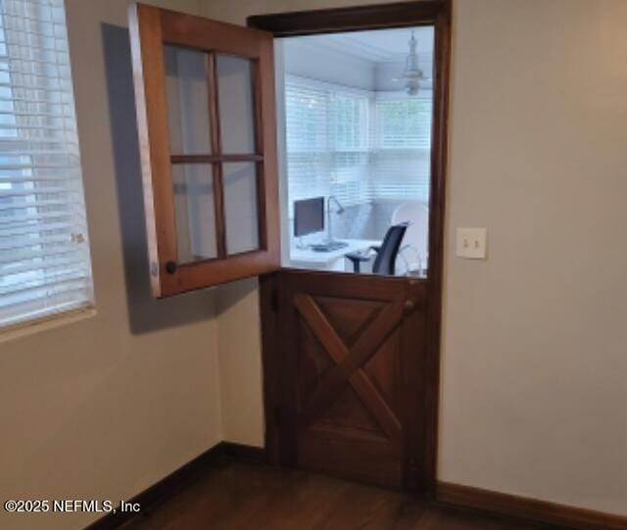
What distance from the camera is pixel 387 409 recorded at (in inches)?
98.3

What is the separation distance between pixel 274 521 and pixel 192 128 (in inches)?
63.5

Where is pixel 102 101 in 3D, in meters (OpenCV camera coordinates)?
(-0.77, -0.60, 2.05)

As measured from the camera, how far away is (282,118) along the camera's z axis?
2660 millimetres

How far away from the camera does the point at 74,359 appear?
202 cm

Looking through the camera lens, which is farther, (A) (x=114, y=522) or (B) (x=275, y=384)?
(B) (x=275, y=384)

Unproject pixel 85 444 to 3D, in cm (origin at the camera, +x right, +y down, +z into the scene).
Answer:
(-85, 67, 209)

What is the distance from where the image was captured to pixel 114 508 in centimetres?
224

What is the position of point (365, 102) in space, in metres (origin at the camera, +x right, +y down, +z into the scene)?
(0.55, -1.71, 5.89)

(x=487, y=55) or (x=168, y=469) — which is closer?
(x=487, y=55)

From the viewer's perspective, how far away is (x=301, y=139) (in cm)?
462

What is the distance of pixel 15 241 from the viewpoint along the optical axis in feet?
6.12

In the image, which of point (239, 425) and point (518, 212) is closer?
point (518, 212)

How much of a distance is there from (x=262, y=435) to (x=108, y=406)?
850 mm

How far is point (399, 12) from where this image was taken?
213cm

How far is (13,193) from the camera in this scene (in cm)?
183

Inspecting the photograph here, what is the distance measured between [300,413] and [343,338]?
455 millimetres

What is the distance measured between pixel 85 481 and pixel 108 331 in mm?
563

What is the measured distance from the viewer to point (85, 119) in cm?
199

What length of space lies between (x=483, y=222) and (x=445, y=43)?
27.0 inches

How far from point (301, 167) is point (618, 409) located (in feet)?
10.4
